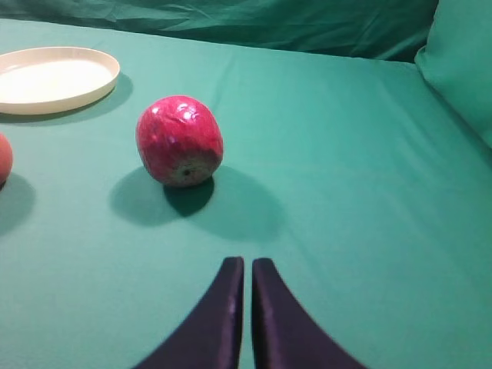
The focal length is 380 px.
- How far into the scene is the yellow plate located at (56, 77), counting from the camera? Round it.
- That's 54 centimeters.
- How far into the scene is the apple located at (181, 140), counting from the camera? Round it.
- That's 30 centimeters.
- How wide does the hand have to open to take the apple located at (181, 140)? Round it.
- Close to 7 centimeters.
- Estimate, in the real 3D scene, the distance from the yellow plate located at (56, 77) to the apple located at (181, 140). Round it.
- Around 34 centimeters.
